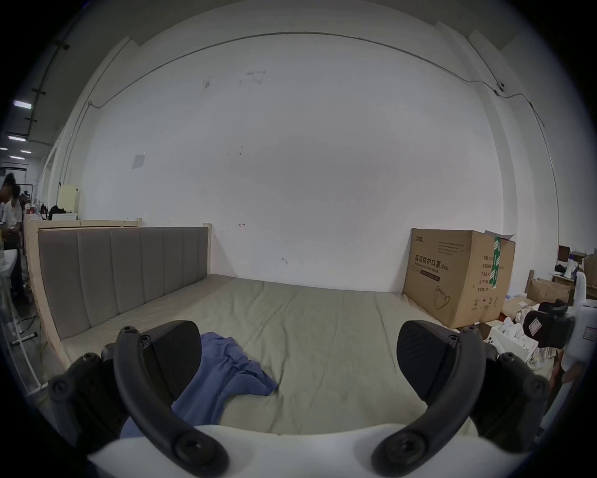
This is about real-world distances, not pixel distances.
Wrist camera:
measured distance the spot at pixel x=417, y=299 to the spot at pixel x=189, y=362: 126.6 centimetres
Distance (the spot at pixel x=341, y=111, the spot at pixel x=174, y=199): 153.8 centimetres
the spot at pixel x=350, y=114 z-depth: 111.9 centimetres
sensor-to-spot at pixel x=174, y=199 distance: 123.6 centimetres
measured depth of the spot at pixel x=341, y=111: 112.2 centimetres
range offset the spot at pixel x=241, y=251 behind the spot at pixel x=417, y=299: 27.7 centimetres
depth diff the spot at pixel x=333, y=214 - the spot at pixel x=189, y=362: 111.8 centimetres
